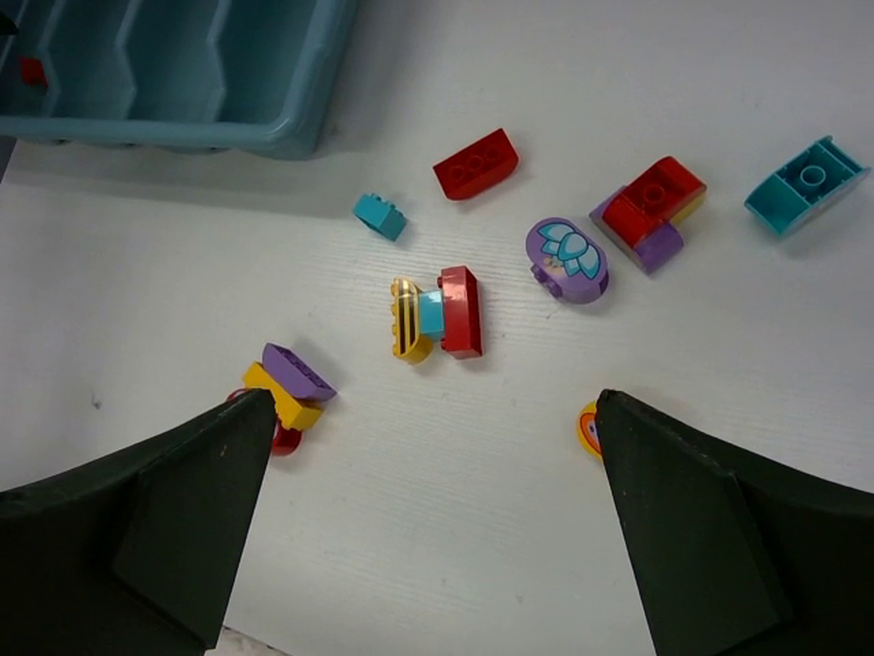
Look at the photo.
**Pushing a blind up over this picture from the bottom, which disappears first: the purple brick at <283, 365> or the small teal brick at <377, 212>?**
the purple brick

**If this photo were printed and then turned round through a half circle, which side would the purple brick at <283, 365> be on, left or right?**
right

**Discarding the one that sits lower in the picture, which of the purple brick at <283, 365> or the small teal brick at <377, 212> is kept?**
the small teal brick

